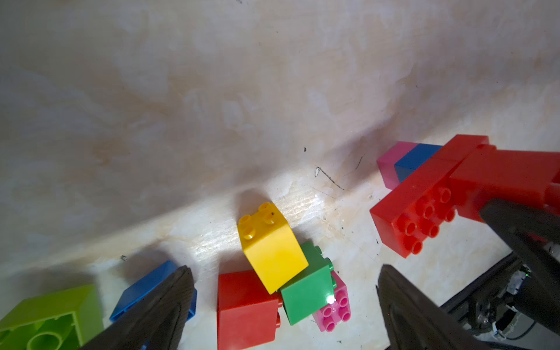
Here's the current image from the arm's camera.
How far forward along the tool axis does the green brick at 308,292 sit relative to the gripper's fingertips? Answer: Around 0.025 m forward.
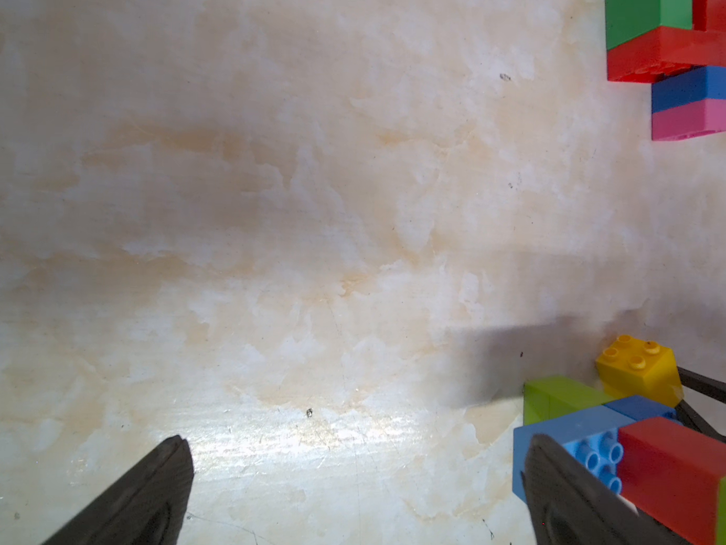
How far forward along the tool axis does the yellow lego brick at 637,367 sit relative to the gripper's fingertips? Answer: Around 0.113 m forward.
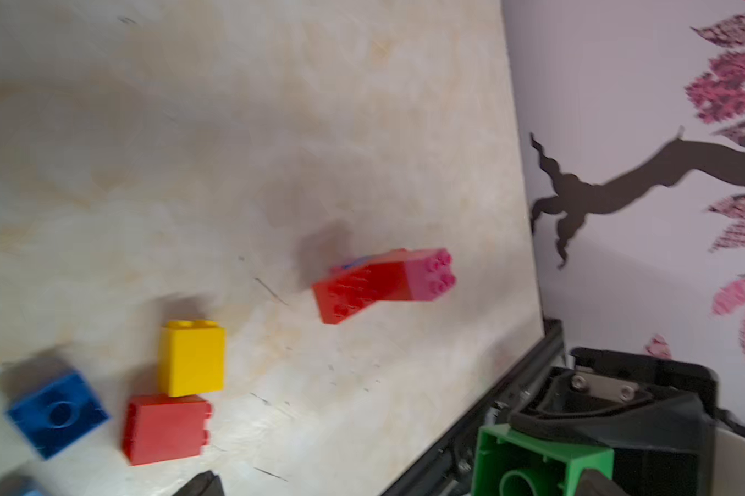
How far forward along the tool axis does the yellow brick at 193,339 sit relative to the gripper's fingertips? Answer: Around 0.131 m forward.
